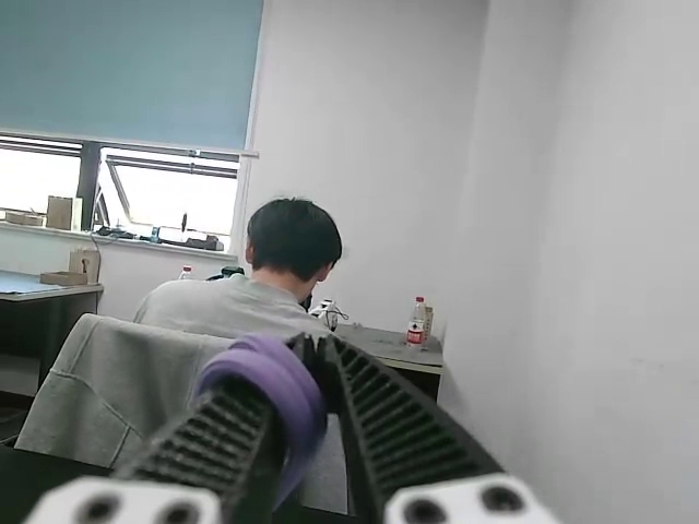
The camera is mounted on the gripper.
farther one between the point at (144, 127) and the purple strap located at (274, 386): the point at (144, 127)
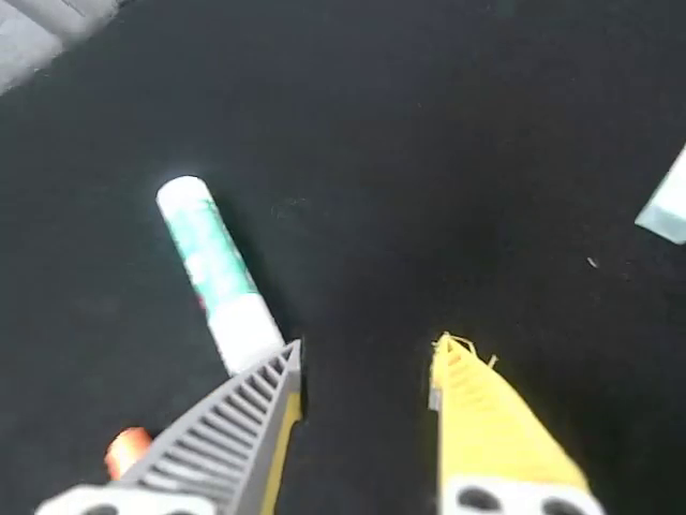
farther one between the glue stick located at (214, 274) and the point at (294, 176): the point at (294, 176)
